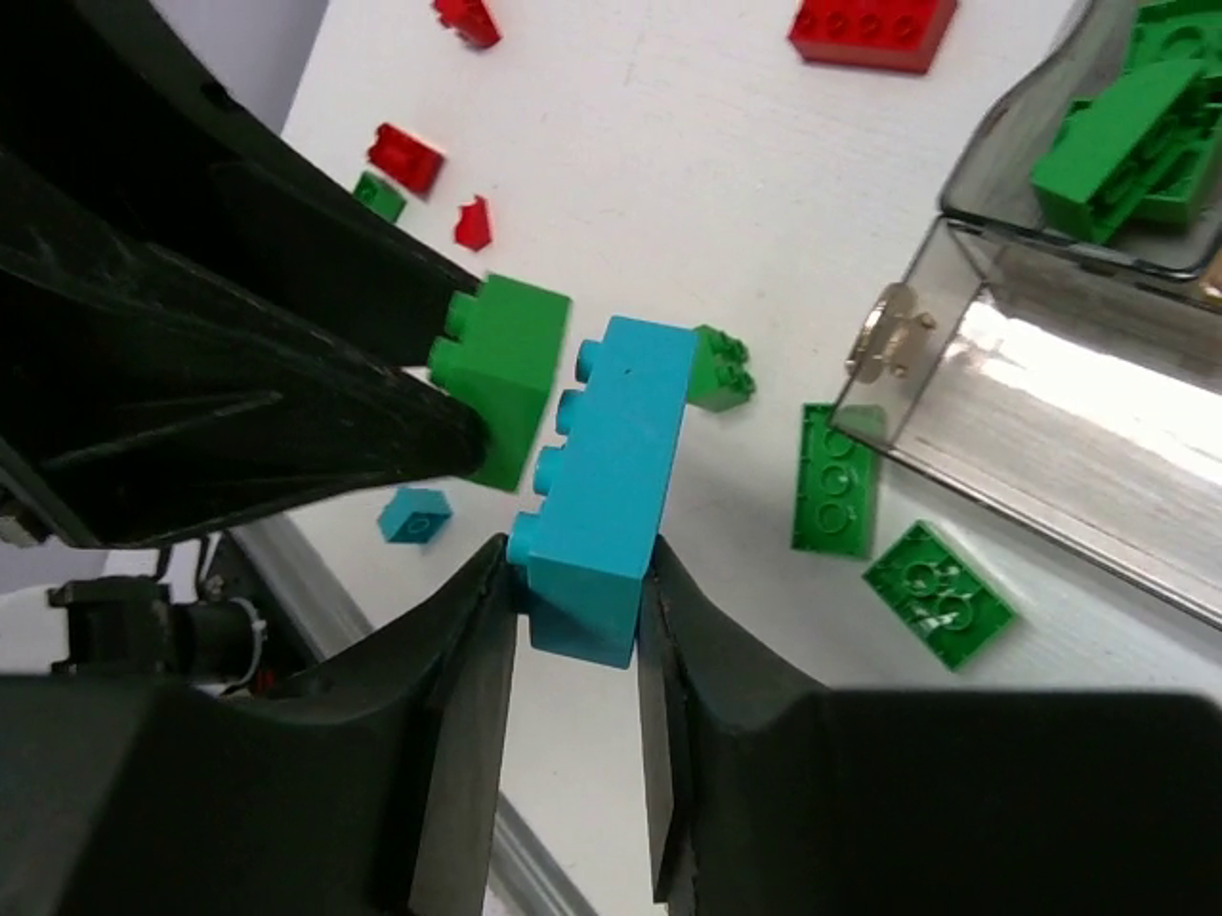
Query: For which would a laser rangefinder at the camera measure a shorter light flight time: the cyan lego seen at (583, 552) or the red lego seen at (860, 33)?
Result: the cyan lego
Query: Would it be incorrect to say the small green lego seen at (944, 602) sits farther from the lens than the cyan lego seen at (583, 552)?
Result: no
